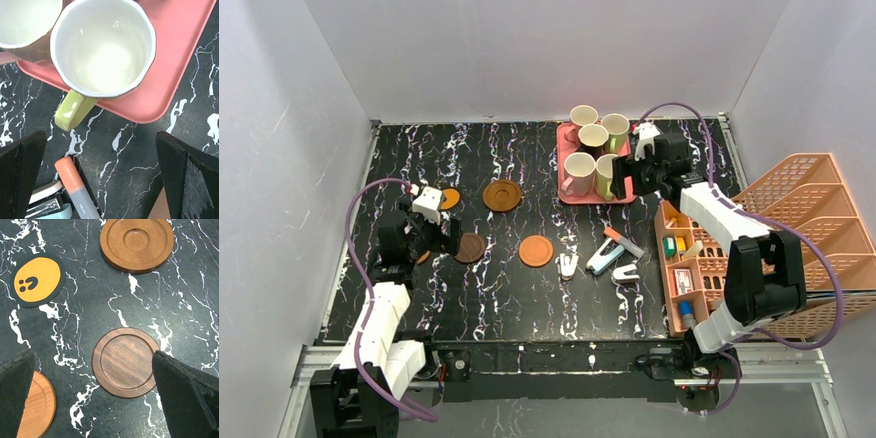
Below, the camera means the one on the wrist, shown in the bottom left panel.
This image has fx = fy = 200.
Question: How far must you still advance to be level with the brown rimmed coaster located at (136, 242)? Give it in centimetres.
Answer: 20.9 cm

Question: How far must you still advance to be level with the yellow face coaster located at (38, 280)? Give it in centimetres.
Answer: 16.0 cm

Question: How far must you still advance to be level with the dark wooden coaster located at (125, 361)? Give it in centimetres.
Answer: 4.7 cm

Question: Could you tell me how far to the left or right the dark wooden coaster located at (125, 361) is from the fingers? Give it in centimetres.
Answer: 3.9 cm to the right

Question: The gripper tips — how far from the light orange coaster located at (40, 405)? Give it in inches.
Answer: 5.3 in

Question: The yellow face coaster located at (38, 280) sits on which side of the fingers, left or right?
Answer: left

